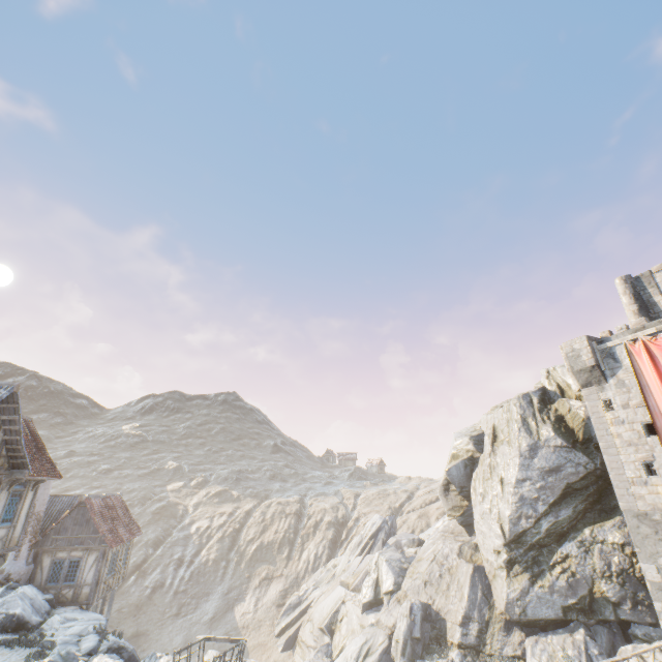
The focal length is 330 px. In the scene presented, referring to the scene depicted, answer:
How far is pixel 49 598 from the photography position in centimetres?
1900

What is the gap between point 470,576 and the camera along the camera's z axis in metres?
25.1

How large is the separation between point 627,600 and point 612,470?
6689mm

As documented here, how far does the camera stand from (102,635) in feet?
50.4

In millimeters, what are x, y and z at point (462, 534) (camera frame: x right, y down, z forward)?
(12115, 18671, 30406)

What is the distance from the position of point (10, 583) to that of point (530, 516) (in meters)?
31.4

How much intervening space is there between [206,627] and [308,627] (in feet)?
39.3

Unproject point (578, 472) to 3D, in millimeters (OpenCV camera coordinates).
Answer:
(15331, 8738, 20484)

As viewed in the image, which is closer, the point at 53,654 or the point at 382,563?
the point at 53,654

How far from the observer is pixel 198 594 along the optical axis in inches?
1613

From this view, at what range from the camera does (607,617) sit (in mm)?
17984

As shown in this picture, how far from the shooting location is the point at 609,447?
18.3 meters

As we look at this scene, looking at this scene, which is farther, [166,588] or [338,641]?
[166,588]

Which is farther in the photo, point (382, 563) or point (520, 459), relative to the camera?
point (382, 563)

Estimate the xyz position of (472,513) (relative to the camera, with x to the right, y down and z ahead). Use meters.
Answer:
(12.75, 16.49, 29.89)

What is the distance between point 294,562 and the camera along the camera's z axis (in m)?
46.5

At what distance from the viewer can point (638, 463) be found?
671 inches

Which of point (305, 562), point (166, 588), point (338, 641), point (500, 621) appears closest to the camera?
point (500, 621)

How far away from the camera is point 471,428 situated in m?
34.6

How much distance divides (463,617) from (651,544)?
13647mm

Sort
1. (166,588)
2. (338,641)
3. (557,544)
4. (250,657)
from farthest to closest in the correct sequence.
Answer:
(166,588) > (250,657) > (338,641) > (557,544)

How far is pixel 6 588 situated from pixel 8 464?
12.2 meters

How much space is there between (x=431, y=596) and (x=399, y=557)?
682cm
